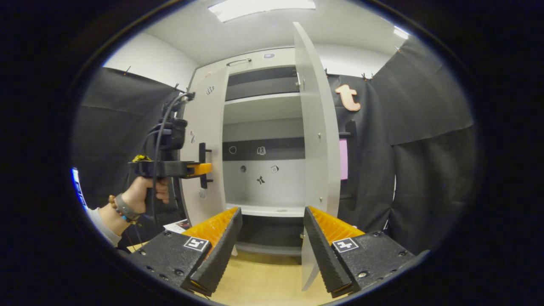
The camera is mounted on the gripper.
which one is more distant the spot at <232, 143> or the spot at <318, 65>

spot at <232, 143>

which one is more distant the spot at <267, 100> or the spot at <290, 180>

spot at <290, 180>

which one is more distant the spot at <340, 213> or the spot at <259, 165>

spot at <340, 213>

From where this photo was taken, how far away is the spot at <228, 121>? Use cm. Just the number.

69.9

